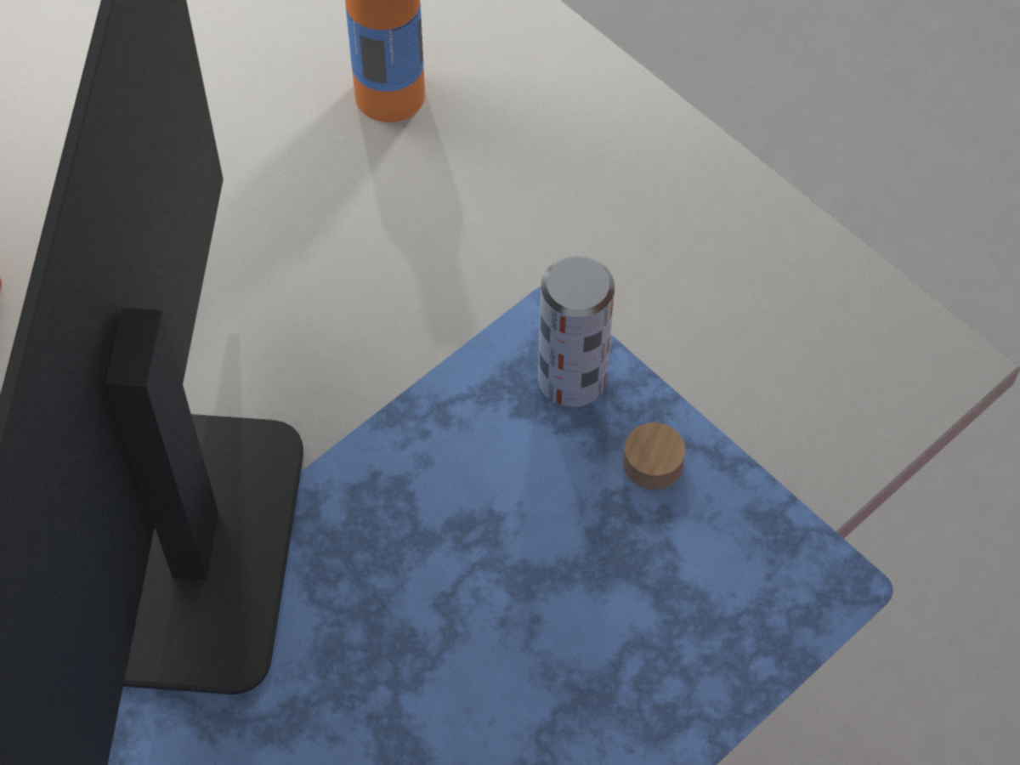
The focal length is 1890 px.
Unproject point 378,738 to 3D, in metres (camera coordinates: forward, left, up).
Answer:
(1.314, 0.091, -0.247)

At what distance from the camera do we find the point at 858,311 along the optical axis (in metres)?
1.501

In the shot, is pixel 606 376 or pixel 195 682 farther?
pixel 606 376

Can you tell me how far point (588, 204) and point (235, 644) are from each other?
0.472 meters

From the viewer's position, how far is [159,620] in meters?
1.349

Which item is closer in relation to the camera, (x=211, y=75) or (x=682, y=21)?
(x=211, y=75)

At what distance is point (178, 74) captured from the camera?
1279 mm

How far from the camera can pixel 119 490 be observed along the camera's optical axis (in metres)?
1.196

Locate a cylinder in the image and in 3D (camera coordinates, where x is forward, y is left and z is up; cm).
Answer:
[654,456], at (140.5, -10.7, -5.5)

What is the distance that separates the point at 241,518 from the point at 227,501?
19 millimetres

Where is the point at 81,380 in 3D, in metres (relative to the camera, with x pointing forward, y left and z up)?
(1.087, 0.246, 0.001)

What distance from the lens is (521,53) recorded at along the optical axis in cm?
163.8

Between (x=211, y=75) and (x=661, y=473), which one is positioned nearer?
(x=661, y=473)

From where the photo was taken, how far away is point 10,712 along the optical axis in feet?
3.257

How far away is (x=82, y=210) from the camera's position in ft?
3.488

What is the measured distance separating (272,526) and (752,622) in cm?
35.6

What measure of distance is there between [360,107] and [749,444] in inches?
17.54

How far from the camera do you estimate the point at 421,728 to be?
4.323 ft
